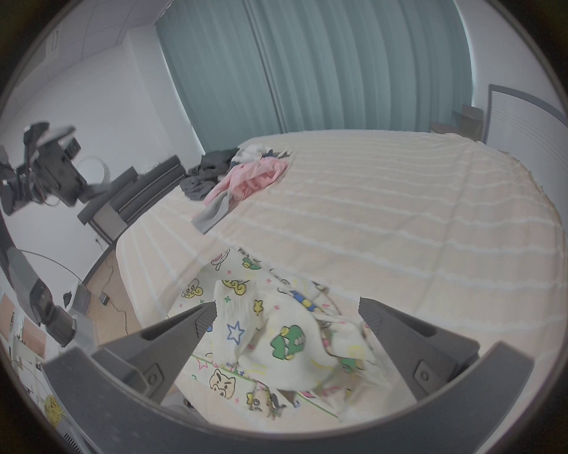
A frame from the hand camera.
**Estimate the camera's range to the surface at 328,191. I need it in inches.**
I'd say 16.9 inches.

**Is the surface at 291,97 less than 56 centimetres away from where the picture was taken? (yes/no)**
No

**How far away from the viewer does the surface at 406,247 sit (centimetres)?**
The depth is 24.3 centimetres.

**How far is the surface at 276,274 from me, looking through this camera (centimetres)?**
It's 25.9 centimetres away.

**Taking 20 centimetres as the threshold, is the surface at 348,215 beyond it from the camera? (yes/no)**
Yes

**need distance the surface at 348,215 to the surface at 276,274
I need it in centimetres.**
~21.6 centimetres

